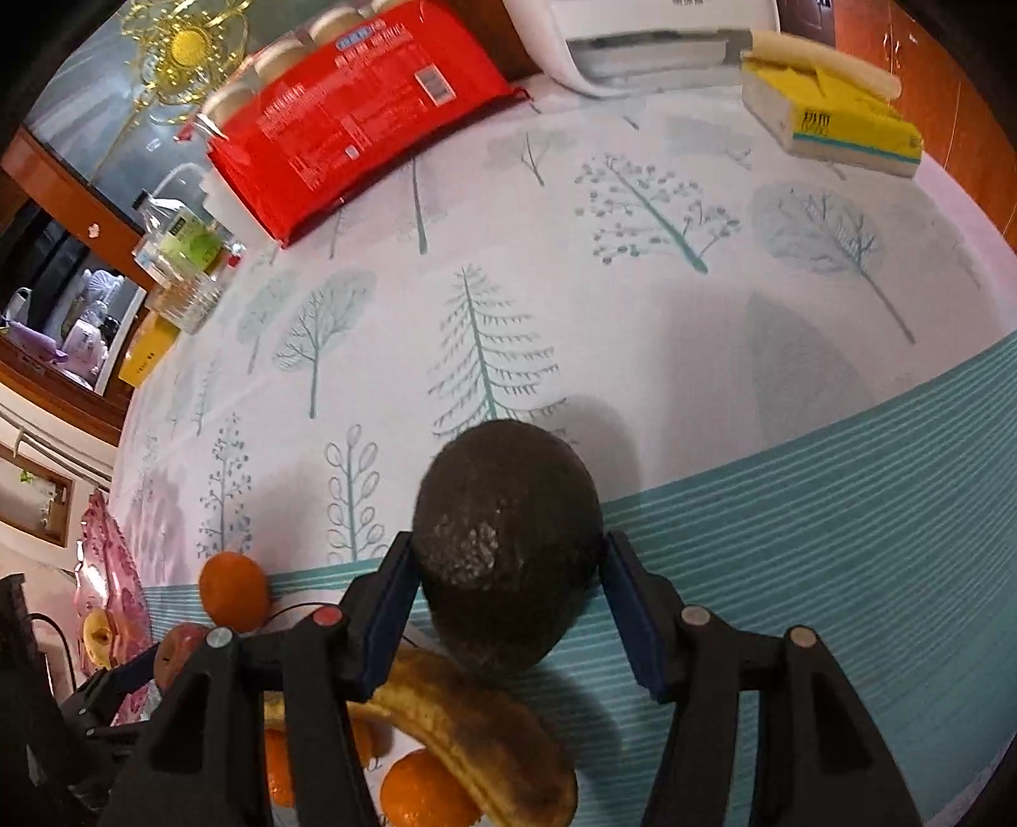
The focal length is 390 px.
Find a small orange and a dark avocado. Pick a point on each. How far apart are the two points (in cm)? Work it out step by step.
Small orange: pixel (231, 584), depth ≈ 14.8 cm
Dark avocado: pixel (506, 518), depth ≈ 9.3 cm
Offset across the image ≈ 15.0 cm
Depth offset = 14.8 − 9.3 = 5.5 cm
Total distance = √(offset across the image² + depth offset²) = √(15.0² + 5.5²) = 16.0 cm
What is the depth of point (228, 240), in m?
0.386
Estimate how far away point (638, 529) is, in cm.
12.8
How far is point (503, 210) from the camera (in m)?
0.216
